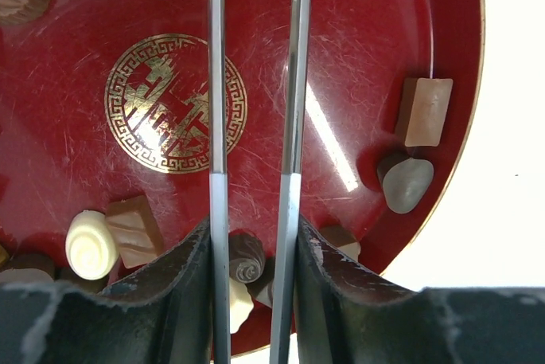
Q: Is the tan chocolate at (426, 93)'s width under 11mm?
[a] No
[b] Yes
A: [a]
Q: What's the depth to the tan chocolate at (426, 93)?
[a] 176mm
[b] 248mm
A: [a]
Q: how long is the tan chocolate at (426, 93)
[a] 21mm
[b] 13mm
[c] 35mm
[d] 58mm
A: [c]
